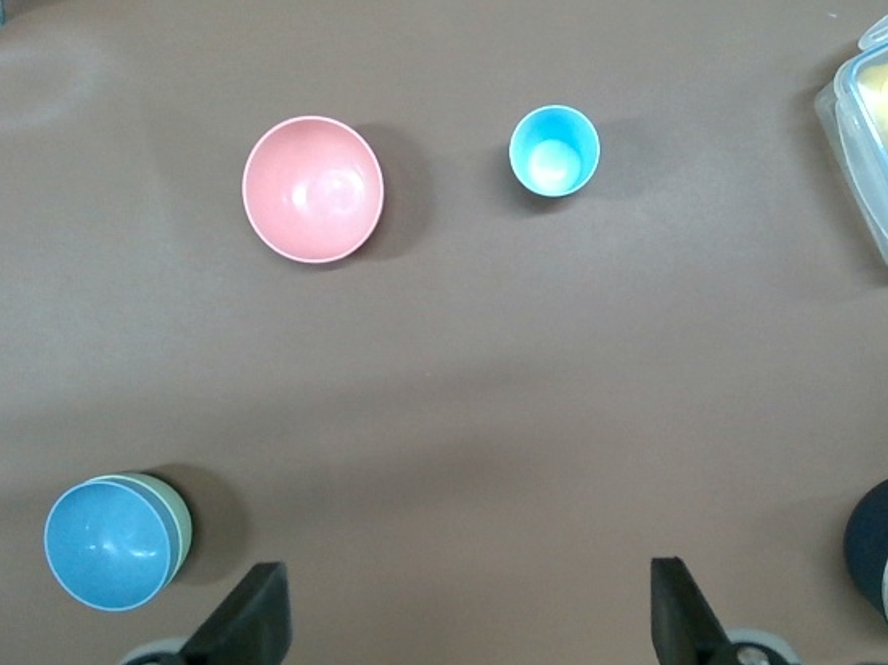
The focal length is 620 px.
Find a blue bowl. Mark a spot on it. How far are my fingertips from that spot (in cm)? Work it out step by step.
Where the fingertips would meet: pixel (472, 567), depth ≈ 16.4 cm
Blue bowl: pixel (107, 544), depth ≈ 64.3 cm
Ahead = object depth − fingertip depth = 64.3 − 16.4 = 47.9 cm
Right of the fingertips ≈ -41.7 cm
Down from the fingertips ≈ 15.3 cm
Distance = √(ahead² + right² + down²) = √(47.9² + (-41.7)² + 15.3²) = 65.3 cm
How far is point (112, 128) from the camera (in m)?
0.630
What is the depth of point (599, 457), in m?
0.631
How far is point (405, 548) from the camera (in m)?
0.658
